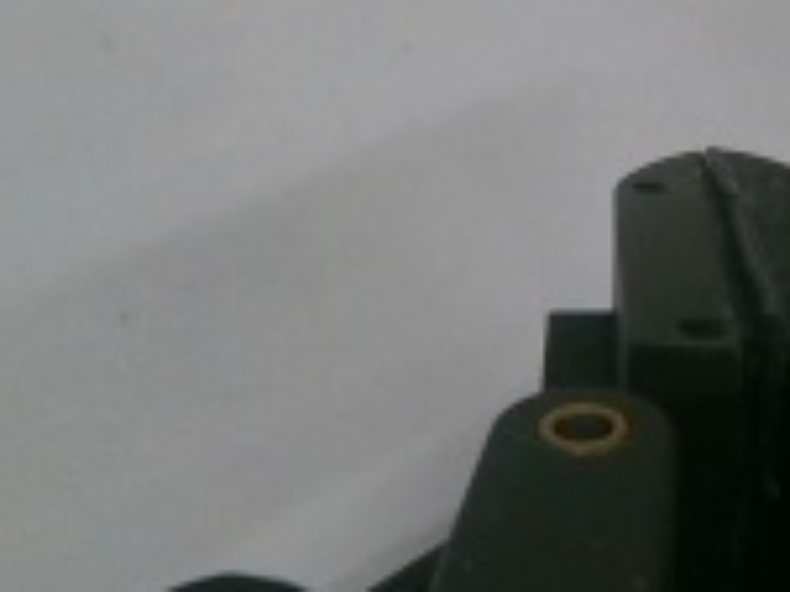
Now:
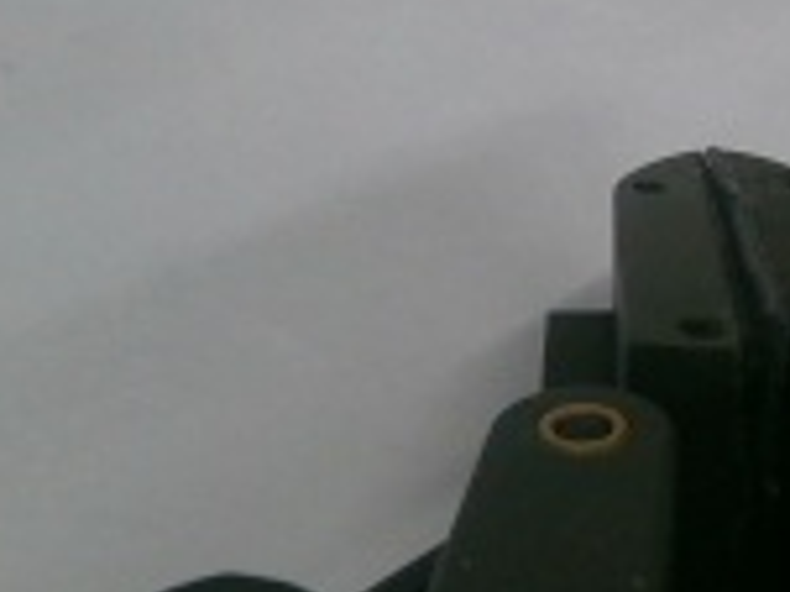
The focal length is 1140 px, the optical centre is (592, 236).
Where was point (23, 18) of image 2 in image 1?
[145, 265]
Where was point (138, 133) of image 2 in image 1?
[247, 374]
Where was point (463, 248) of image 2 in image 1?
hidden
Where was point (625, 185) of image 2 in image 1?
on the gripper
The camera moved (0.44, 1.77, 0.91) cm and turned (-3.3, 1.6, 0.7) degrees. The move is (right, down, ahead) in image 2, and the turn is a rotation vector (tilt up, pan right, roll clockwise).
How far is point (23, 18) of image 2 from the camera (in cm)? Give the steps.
Match in image 1: (145, 265)
Lens distortion: small
Corrected for the turn = (145, 265) rotated by (3.3, -1.6, -0.7) degrees = (108, 205)
Shift in y = 205 - 18 = 187 px
Pixels from centre = 205 - 236 = -31 px
Depth = (focal length * move down - pixels from centre * move ahead) / shift = (1140 * 1.77 - (-31) * 0.91) / 187 = (2017.8 - (-28.21)) / 187 = 2046.01 / 187 = 10.9 cm
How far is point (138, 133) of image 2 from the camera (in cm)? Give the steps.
Match in image 1: (247, 374)
Lens distortion: small
Corrected for the turn = (247, 374) rotated by (3.3, -1.6, -0.7) degrees = (215, 313)
Shift in y = 313 - 133 = 180 px
Pixels from centre = 313 - 236 = 77 px
Depth = (focal length * move down - pixels from centre * move ahead) / shift = (1140 * 1.77 - 77 * 0.91) / 180 = (2017.8 - 70.07) / 180 = 1947.73 / 180 = 10.8 cm
